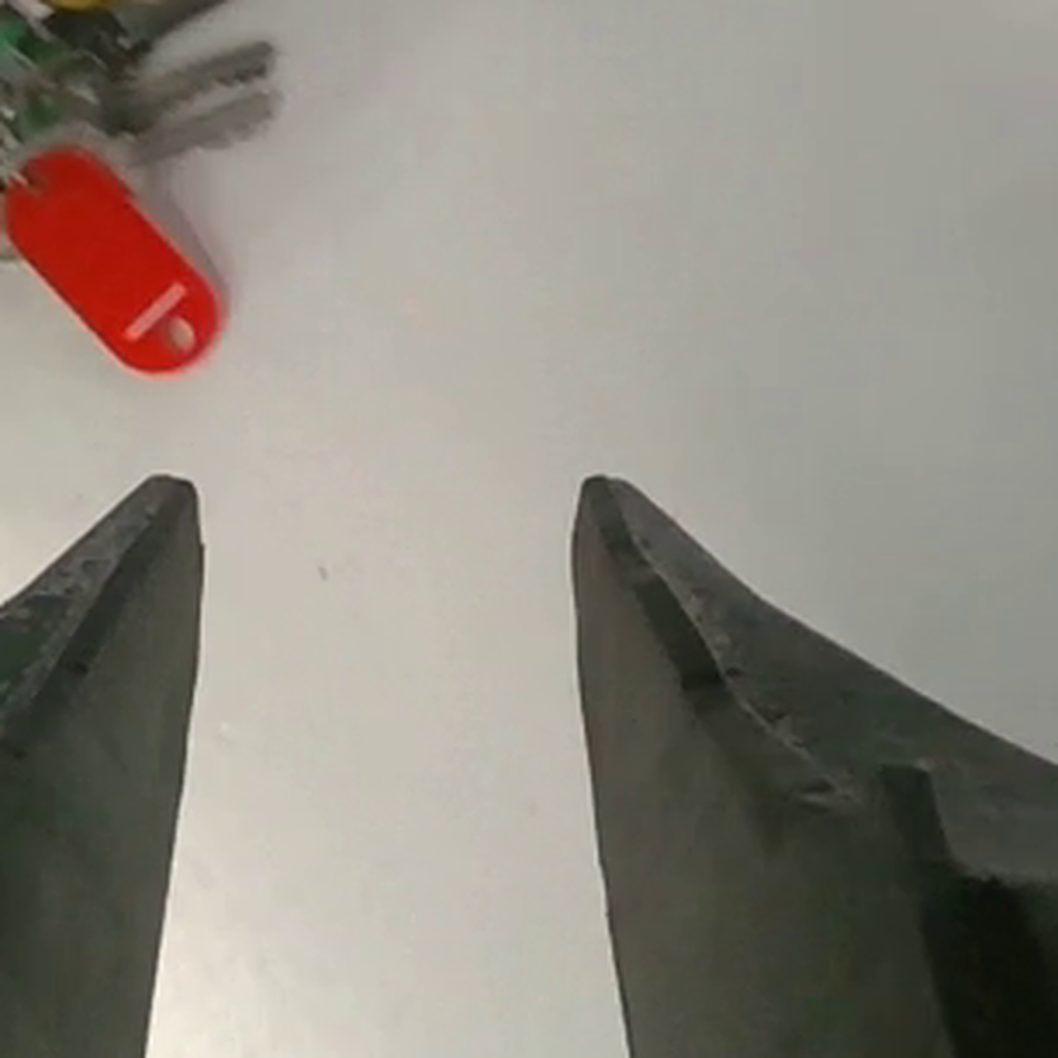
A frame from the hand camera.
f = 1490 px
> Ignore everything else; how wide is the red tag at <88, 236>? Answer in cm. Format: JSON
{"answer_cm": 2}
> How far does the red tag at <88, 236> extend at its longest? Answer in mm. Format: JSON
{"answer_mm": 47}
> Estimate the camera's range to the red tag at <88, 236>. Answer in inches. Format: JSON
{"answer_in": 10}
